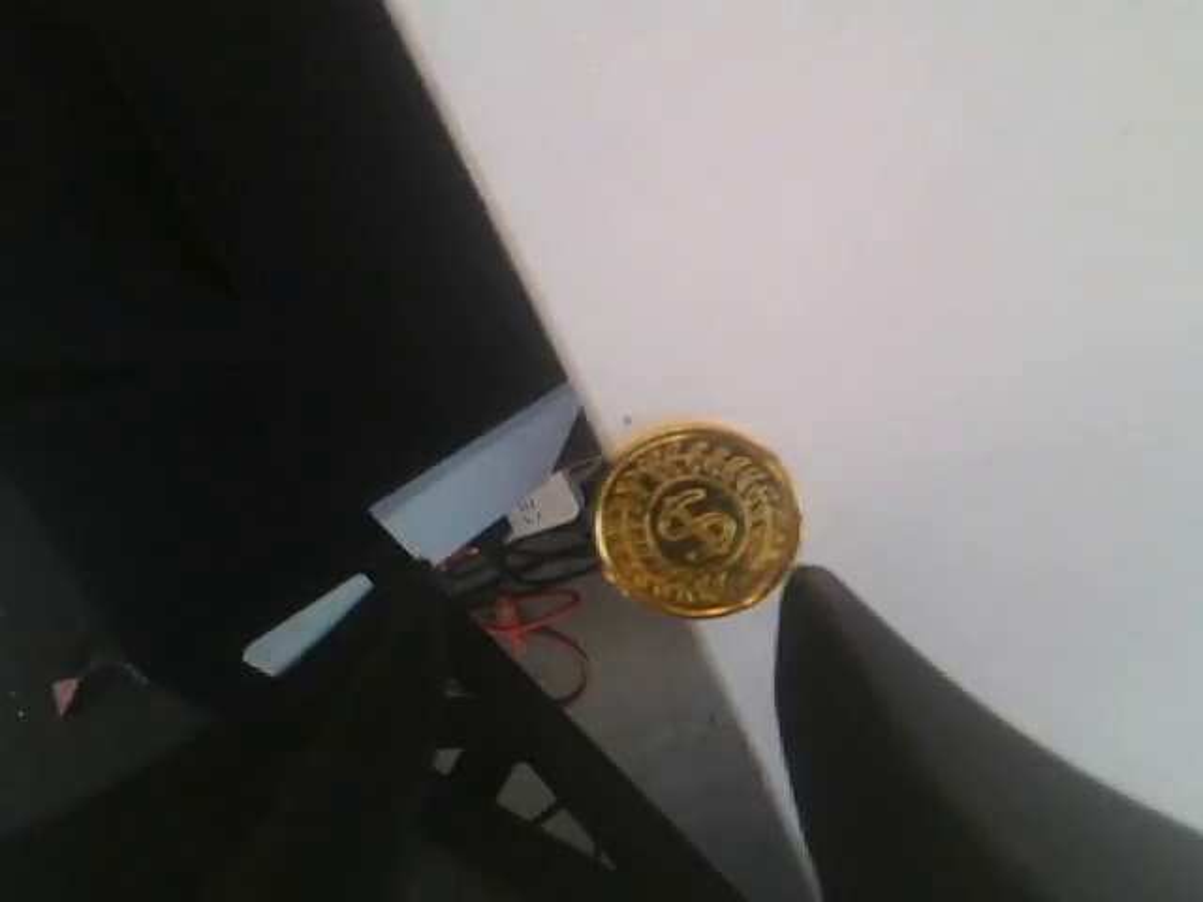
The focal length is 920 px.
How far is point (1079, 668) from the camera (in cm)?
15.6
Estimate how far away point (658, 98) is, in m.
0.138
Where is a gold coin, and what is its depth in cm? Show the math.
Position in the image: (696, 521)
Opposite edges: (594, 521), (801, 521)
Apparent size = 801 − 594 = 207 px
Physical size ≈ 3.3 cm
Depth = focal length × physical size / apparent size = 920 × 3.3 / 207 = 14.7 cm
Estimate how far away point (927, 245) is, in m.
0.141
